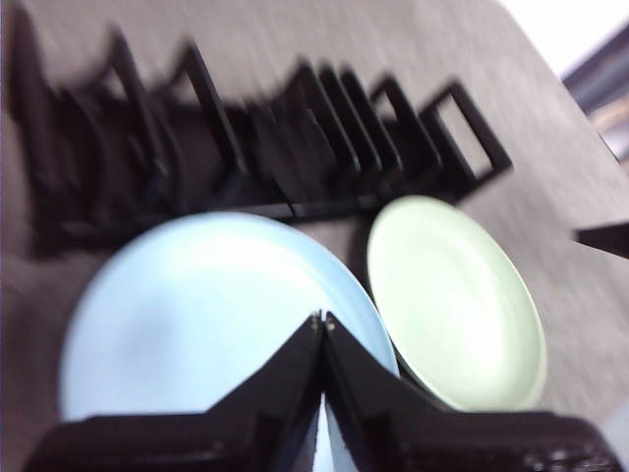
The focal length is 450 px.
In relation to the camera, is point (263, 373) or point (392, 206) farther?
point (392, 206)

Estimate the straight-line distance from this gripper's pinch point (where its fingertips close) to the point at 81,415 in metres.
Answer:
0.167

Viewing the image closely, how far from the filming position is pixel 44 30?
1.109 ft

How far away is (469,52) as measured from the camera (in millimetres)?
753

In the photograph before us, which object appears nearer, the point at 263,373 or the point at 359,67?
the point at 263,373

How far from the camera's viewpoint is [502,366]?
40.7 centimetres

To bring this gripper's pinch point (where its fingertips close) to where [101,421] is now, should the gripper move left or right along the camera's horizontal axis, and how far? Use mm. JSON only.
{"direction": "left", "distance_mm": 28}

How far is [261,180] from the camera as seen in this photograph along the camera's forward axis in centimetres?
36.1

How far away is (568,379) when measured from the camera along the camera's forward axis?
1.487ft

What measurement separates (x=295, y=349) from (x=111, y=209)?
20.5cm

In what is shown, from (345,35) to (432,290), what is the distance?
347 mm

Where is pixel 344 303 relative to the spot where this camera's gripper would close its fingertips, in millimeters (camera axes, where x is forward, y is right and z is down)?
(205, 17, 24)

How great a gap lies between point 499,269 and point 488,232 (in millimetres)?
59

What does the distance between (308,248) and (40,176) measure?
0.591ft

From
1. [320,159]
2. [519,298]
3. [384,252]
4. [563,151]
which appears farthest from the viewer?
[563,151]

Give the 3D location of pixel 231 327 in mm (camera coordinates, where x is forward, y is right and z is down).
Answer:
(293, -60, 60)

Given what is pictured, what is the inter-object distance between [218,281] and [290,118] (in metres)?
0.159

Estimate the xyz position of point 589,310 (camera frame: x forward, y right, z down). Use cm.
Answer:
(53.9, 32.1, 8.9)

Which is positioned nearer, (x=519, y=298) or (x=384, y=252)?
(x=384, y=252)

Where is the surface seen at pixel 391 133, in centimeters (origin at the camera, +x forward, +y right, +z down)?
(43.2, 6.7, -10.0)

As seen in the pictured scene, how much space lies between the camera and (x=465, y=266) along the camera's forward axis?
0.451 meters

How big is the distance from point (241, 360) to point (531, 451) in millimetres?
252

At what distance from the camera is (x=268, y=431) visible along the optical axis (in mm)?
63

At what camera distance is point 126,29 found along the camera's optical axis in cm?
37.9

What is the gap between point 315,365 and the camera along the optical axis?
10.4cm

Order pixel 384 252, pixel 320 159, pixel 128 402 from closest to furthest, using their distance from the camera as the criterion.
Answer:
pixel 128 402 < pixel 320 159 < pixel 384 252

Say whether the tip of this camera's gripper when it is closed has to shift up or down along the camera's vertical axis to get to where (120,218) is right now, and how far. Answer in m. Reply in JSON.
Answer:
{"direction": "up", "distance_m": 0.038}
